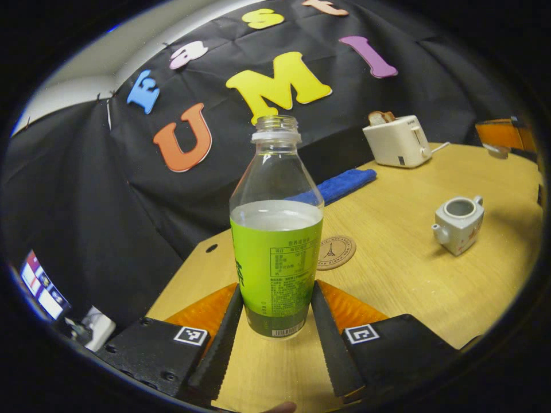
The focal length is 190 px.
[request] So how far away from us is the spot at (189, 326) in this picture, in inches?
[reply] 2.8 in
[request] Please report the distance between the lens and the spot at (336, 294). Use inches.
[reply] 4.4 in
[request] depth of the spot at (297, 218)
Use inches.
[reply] 3.8 in
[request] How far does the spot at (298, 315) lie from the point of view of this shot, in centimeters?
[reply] 11.3 cm
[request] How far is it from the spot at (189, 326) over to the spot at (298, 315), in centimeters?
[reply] 7.9 cm
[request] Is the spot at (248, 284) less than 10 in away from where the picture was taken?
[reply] Yep
